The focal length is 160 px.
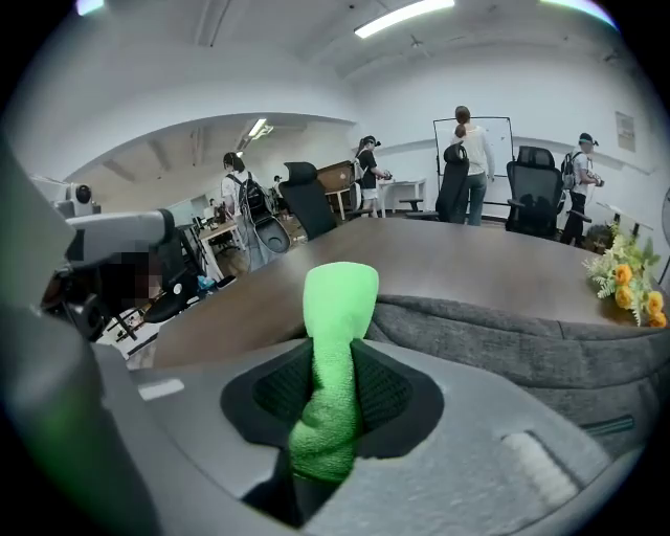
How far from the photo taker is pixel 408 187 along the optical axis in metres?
2.83

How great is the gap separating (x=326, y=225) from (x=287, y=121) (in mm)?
3691

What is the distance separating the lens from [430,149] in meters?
2.21

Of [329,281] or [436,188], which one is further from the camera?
[436,188]

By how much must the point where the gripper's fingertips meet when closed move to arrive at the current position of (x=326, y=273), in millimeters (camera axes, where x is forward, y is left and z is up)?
(18, 0, 43)

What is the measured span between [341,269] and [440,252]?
0.948 feet

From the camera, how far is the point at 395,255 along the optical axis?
13.24 inches

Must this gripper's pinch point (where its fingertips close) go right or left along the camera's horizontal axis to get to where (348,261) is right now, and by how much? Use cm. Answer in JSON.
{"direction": "right", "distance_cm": 3.8}

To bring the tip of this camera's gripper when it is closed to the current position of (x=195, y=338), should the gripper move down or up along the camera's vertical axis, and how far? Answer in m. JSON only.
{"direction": "down", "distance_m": 0.085}

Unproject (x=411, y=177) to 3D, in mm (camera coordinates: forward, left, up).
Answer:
(2719, -1523, 1659)

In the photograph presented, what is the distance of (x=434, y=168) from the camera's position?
92.10 inches

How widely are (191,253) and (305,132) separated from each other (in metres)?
4.08

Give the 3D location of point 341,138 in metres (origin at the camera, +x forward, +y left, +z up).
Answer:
(3.114, -0.166, 2.842)

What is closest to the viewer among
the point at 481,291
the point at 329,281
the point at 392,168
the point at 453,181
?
the point at 329,281

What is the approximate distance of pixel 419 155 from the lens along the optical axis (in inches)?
94.72

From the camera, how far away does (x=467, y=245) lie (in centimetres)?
30.4

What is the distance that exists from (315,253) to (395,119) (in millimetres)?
3426

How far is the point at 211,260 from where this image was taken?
6.827ft

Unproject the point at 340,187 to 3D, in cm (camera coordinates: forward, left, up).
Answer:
(373.3, -15.3, 184.1)

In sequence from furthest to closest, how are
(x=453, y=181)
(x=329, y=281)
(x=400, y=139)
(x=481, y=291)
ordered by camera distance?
(x=400, y=139) > (x=453, y=181) > (x=481, y=291) > (x=329, y=281)

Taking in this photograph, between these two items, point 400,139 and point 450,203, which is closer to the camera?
point 450,203

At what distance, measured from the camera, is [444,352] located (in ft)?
0.31

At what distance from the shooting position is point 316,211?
1.20 metres

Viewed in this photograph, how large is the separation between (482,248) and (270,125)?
179.01 inches

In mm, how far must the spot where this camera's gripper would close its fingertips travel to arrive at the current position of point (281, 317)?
157

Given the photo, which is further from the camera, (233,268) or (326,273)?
(233,268)

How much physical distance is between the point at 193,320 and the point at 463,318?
442mm
